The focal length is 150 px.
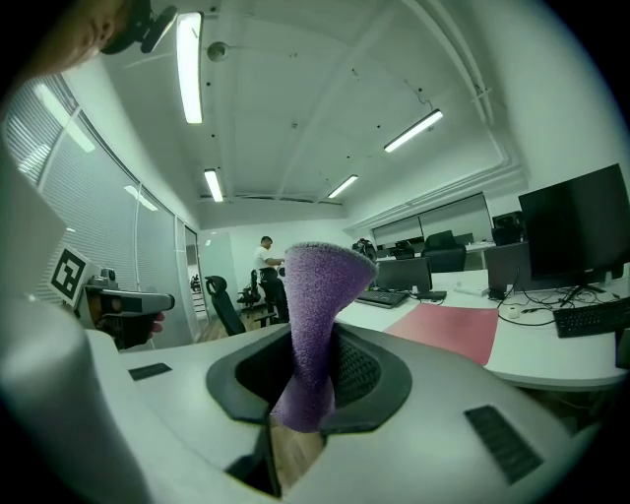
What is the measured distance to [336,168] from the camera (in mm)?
3719

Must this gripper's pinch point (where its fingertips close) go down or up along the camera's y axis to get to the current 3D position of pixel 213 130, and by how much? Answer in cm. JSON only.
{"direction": "up", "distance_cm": 220.8}

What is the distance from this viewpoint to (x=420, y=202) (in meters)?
3.10

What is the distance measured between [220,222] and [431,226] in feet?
18.91

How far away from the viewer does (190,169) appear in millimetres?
2677

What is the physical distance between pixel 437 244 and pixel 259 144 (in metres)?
3.41

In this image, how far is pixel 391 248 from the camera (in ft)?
14.34

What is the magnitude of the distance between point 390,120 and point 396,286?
3.08 meters

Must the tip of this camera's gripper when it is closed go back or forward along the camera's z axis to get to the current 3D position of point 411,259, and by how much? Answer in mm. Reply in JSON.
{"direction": "forward", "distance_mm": 846}

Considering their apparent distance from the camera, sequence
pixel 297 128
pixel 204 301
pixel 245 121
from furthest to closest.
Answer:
pixel 204 301, pixel 297 128, pixel 245 121

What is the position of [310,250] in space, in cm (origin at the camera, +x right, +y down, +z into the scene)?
(-0.2, 0.1, 9.3)

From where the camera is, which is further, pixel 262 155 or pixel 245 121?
pixel 262 155

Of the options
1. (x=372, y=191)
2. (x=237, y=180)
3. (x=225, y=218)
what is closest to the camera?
(x=237, y=180)

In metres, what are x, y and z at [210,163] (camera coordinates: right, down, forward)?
(-2.366, -1.955, 2.729)

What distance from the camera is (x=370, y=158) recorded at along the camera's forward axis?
3.26 metres

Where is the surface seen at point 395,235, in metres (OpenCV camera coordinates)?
(2.583, -0.424, 4.354)

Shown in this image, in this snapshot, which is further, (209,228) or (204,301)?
(209,228)

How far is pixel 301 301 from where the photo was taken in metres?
0.09

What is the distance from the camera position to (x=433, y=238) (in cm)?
137.0

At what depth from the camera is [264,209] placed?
14.773ft

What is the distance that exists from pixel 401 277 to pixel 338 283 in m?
1.19

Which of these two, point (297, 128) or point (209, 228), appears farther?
point (209, 228)

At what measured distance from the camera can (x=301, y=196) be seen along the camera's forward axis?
5.01m

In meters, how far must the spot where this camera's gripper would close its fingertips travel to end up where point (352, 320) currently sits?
0.82

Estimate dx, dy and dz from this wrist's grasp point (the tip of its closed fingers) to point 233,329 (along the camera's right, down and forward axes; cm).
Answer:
(-58.0, 53.8, 83.6)

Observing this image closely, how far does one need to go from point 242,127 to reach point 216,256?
10.282ft

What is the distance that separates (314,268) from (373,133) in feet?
11.94
